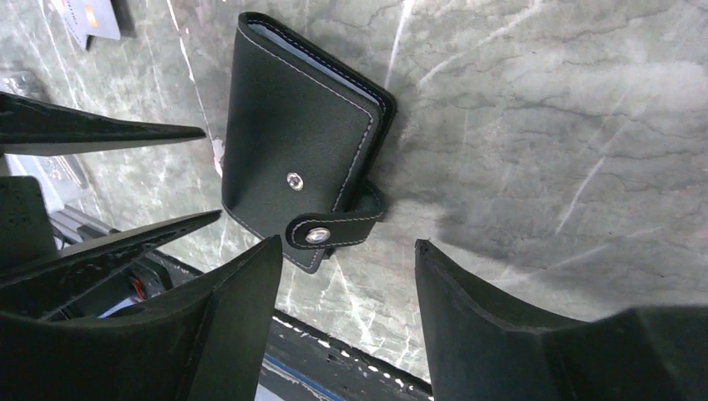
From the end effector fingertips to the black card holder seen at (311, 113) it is 5.4 cm.
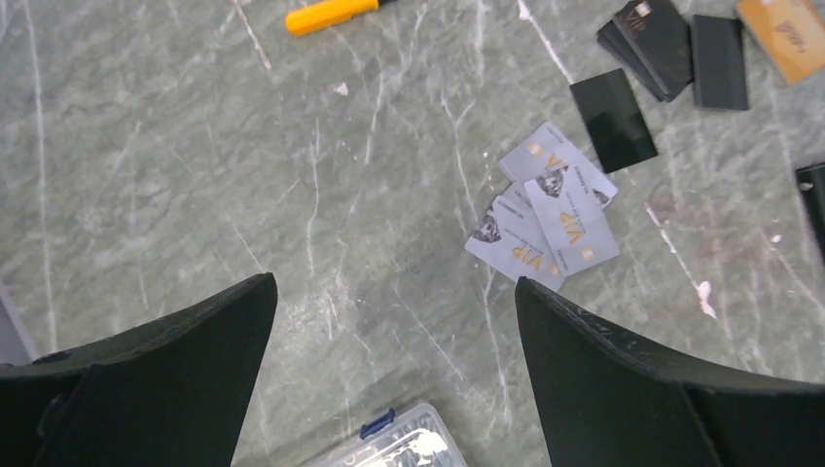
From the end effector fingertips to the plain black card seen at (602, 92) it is 31.5 cm.
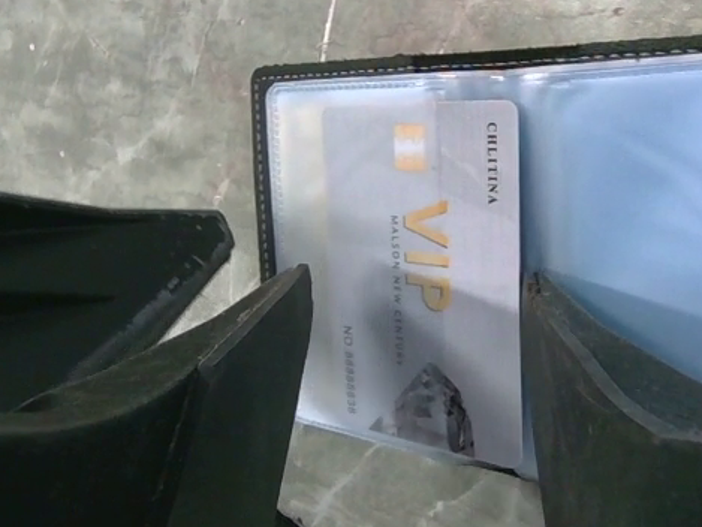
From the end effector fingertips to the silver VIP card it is 1.5 cm.
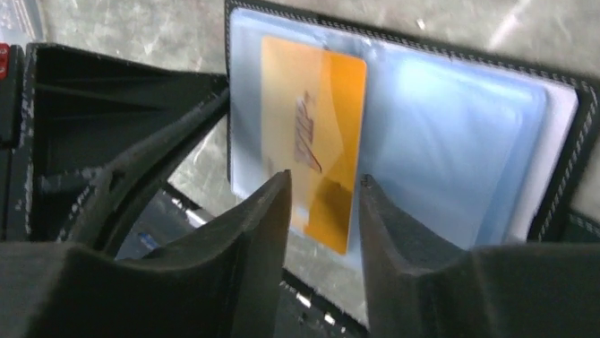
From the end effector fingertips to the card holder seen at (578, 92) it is 8.9 cm.
